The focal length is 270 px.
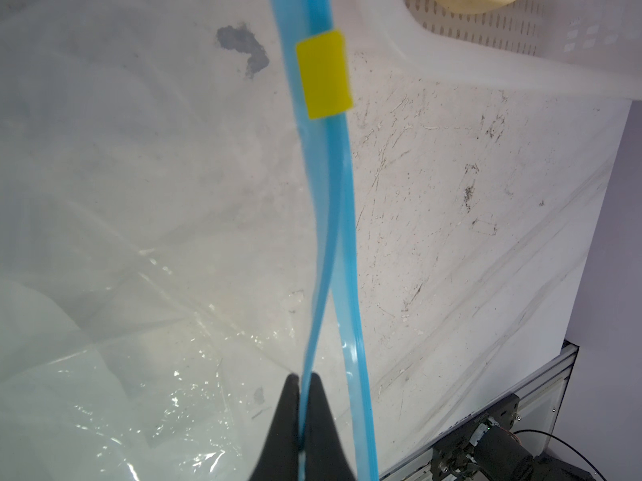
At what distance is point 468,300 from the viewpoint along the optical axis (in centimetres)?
35.0

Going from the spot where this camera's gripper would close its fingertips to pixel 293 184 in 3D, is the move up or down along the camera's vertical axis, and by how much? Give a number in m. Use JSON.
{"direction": "up", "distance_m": 0.088}

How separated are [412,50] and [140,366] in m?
0.223

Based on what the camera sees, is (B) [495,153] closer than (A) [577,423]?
Yes

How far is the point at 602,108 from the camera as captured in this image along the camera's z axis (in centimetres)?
38.7

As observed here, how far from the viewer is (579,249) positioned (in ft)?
1.555

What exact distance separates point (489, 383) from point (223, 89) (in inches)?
20.46

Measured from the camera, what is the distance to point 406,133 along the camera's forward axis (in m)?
0.235

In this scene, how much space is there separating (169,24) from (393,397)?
0.377 m

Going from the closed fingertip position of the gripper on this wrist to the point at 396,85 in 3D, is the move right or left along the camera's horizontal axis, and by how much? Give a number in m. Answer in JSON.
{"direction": "right", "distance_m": 0.066}

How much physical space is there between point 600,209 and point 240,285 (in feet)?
1.948

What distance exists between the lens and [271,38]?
0.164 m

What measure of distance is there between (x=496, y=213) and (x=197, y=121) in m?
0.333

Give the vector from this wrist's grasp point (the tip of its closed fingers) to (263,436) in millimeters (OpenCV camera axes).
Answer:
(-46, 116, 149)

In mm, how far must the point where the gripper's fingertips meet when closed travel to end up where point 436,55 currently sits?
122

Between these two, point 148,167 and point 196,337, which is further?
point 196,337

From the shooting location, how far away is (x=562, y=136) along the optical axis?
358 millimetres

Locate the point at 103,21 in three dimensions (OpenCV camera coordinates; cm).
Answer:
(-10.7, -10.1, 12.5)

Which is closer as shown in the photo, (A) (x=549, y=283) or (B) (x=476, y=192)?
(B) (x=476, y=192)

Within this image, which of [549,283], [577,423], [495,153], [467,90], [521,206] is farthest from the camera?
[577,423]

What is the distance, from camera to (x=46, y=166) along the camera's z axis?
0.418 feet

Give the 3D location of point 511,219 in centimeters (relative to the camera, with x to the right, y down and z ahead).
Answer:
(23.5, -2.4, 35.1)

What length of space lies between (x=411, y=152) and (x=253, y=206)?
0.486 ft

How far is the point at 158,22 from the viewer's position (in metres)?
0.135

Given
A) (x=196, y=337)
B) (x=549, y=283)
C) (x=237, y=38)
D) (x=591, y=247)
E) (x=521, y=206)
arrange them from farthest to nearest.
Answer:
(x=591, y=247) → (x=549, y=283) → (x=521, y=206) → (x=196, y=337) → (x=237, y=38)

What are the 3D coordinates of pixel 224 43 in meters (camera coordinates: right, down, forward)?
(-0.057, -0.107, 0.152)

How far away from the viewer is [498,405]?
1.549 feet
